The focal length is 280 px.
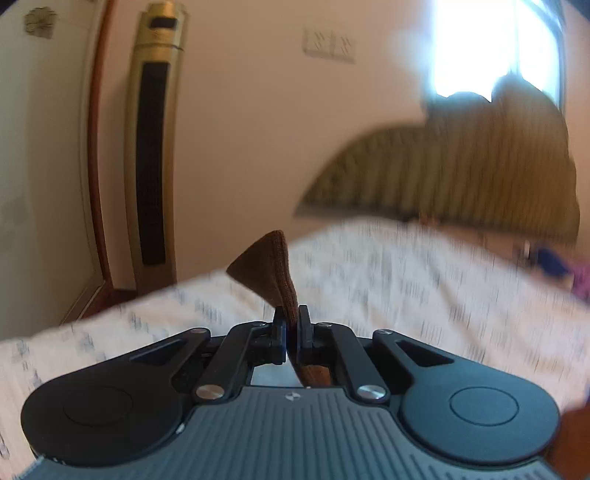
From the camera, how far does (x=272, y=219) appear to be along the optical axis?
0.895 meters

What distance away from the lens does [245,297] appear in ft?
1.054

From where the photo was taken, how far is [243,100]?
2.388 feet

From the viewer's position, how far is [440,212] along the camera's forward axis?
934 mm

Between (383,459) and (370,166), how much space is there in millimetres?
890

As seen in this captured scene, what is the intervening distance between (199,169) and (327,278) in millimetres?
600

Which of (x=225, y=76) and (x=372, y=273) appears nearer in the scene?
(x=372, y=273)

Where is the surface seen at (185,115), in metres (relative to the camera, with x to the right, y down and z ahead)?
(-0.312, -0.398, 0.716)

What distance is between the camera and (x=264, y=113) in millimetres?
754

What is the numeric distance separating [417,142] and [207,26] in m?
0.783

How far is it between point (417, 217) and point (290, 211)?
1.524 ft

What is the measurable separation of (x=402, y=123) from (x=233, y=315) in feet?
2.810

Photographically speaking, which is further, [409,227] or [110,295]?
[110,295]

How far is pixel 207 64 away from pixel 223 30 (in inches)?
4.95

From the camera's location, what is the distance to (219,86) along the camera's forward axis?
0.698m

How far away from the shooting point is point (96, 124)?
2.220ft

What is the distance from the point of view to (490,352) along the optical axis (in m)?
0.261

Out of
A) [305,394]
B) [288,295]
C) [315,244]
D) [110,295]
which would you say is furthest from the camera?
[110,295]

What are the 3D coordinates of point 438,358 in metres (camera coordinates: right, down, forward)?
(0.047, 0.034, 0.073)

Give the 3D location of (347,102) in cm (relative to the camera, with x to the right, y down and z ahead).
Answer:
(18.2, -46.1, 77.5)

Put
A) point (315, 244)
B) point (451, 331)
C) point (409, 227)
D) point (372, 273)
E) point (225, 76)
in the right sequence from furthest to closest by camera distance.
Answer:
point (225, 76) → point (409, 227) → point (315, 244) → point (372, 273) → point (451, 331)

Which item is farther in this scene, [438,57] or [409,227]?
[438,57]

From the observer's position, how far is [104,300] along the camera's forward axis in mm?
863
